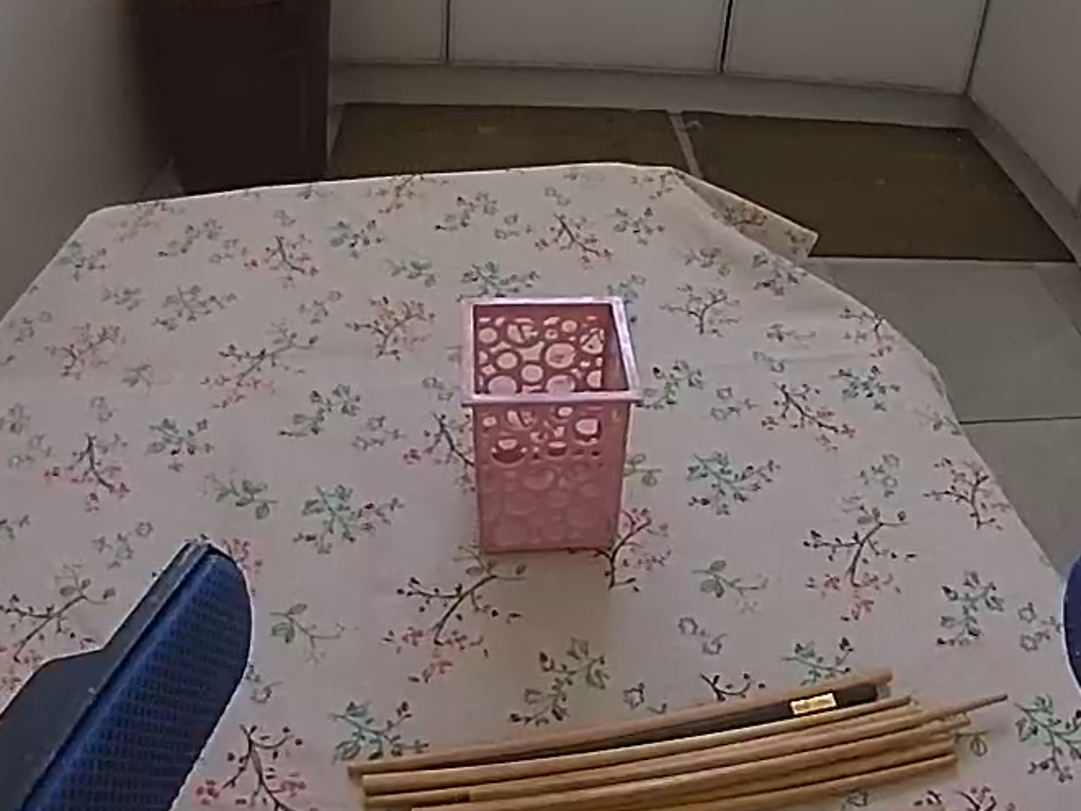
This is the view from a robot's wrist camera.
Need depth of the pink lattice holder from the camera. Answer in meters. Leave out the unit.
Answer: 0.448
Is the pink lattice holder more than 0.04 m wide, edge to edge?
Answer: Yep.
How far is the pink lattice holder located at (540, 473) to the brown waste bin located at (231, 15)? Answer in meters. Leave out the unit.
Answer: 0.829
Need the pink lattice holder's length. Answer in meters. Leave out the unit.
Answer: 0.121
